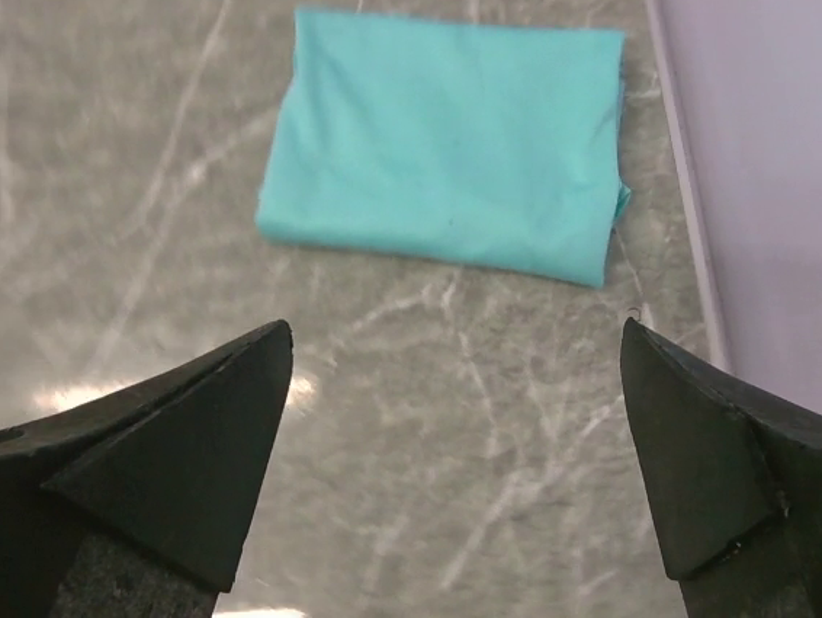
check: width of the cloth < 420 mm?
yes
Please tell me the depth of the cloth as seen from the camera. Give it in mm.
About 405 mm.
